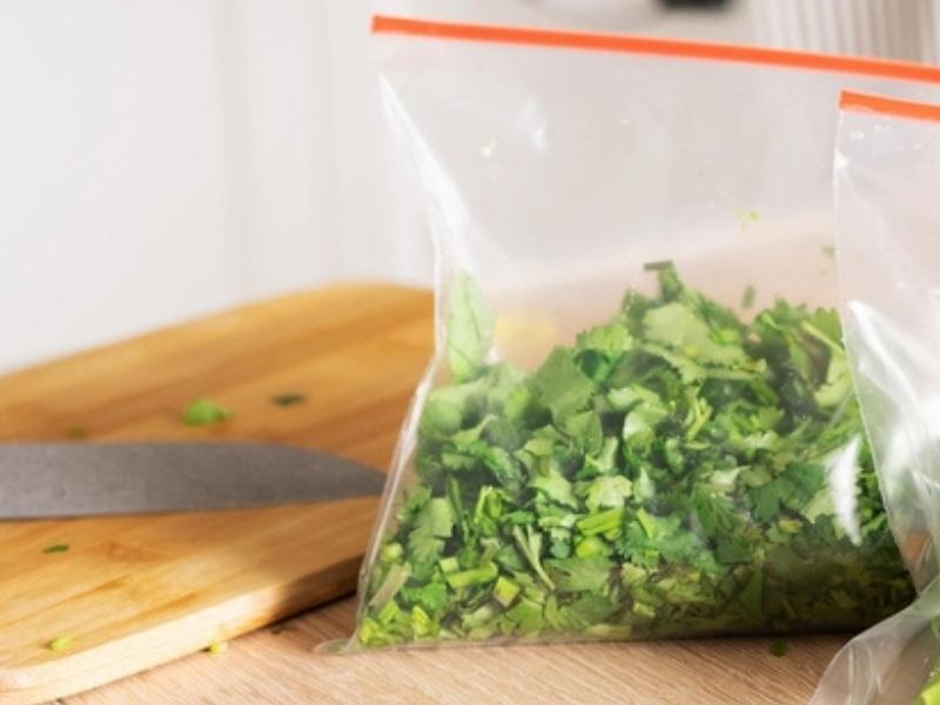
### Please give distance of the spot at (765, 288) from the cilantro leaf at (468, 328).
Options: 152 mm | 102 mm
102 mm

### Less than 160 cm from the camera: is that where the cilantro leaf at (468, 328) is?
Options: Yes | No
Yes

